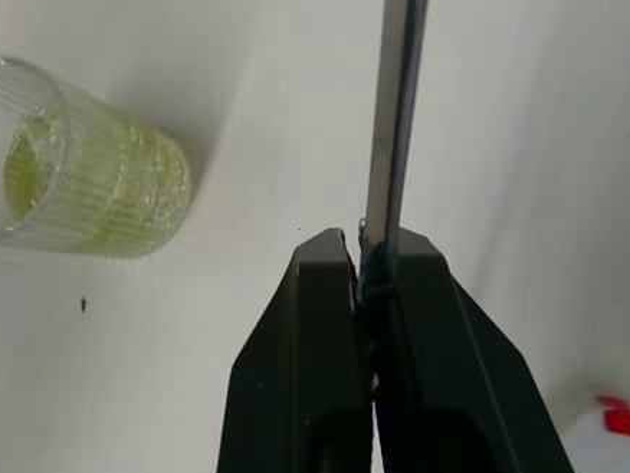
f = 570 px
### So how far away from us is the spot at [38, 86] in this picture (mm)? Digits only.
198

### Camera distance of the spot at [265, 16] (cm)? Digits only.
27.0

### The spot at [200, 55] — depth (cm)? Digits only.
27.6

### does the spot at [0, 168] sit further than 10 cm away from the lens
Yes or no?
Yes

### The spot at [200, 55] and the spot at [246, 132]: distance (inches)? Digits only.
1.9

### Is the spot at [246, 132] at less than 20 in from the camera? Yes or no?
Yes

